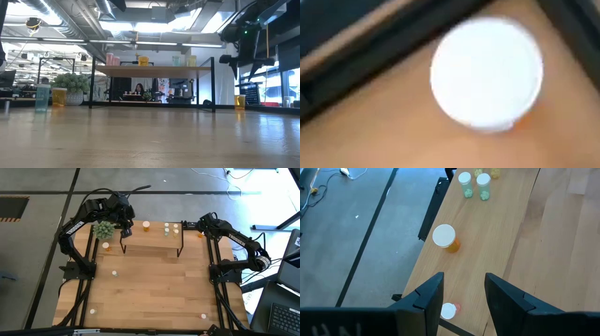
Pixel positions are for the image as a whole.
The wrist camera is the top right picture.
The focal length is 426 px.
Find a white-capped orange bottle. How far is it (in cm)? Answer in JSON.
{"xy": [487, 75], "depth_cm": 17.1}
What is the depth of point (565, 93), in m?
0.230
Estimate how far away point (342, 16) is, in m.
0.637
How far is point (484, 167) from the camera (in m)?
0.234
